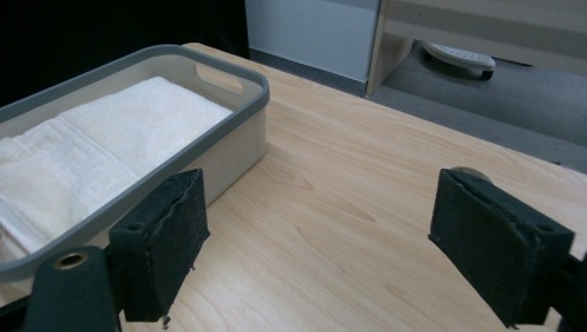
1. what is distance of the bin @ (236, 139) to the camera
285 mm
